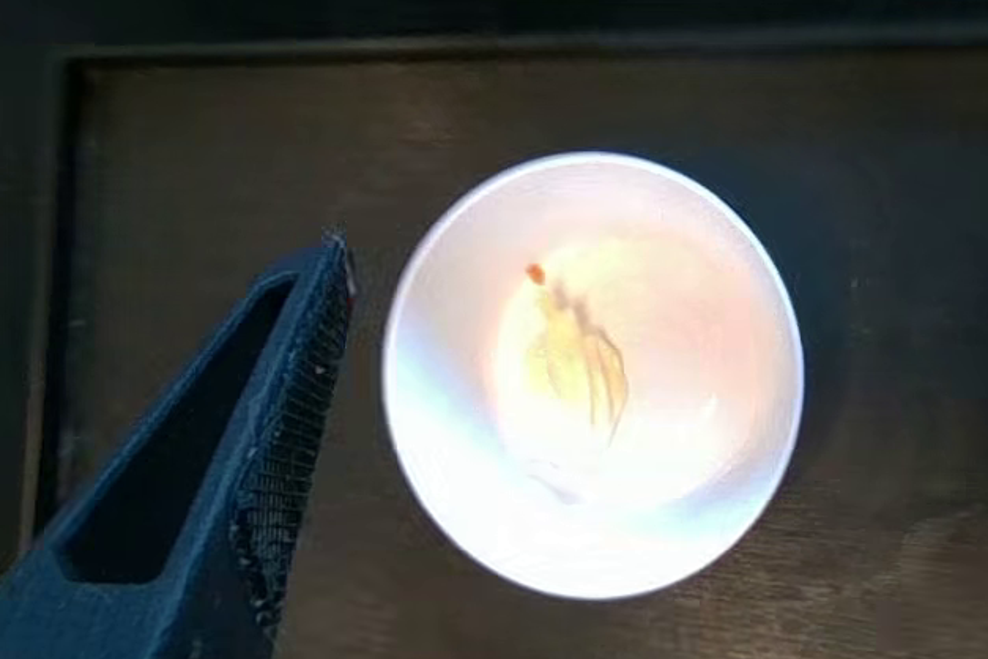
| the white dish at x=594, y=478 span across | 123mm. |
